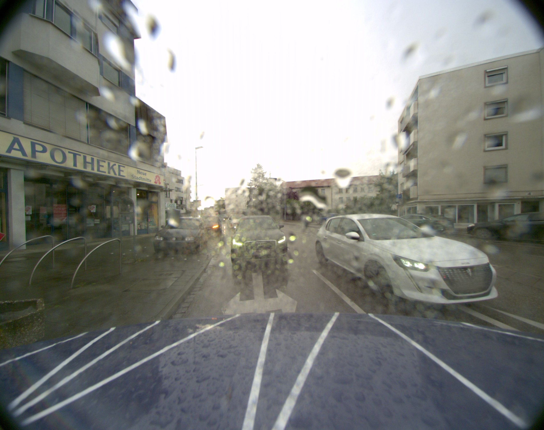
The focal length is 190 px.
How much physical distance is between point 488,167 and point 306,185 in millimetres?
42510

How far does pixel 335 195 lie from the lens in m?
54.6

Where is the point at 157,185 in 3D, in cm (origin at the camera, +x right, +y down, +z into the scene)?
(-831, -230, 1375)

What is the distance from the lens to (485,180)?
16.5 meters

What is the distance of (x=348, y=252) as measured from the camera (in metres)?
4.09

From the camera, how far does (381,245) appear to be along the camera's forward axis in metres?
3.55

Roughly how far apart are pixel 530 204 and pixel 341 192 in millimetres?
37250

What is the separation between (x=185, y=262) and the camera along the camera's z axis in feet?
22.2

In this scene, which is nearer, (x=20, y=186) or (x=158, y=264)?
(x=158, y=264)

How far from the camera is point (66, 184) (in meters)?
9.72

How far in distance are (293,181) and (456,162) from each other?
4748 cm

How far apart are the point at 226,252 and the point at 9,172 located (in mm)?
8359

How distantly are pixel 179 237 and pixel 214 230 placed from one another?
6181mm

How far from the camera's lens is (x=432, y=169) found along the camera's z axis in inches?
708

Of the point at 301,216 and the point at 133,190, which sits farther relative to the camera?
the point at 301,216

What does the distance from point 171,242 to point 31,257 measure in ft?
15.9

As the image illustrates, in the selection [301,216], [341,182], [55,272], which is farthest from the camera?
[341,182]

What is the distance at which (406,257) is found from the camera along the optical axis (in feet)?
10.1

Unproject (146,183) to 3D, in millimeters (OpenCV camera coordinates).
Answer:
(-8508, -2247, 12805)

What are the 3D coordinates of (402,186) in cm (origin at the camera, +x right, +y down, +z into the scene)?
(1737, -409, 2565)

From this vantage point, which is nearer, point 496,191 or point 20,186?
point 20,186

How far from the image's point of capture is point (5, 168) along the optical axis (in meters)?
6.86

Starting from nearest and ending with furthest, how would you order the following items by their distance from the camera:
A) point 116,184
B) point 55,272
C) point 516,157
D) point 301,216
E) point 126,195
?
point 55,272
point 116,184
point 126,195
point 516,157
point 301,216
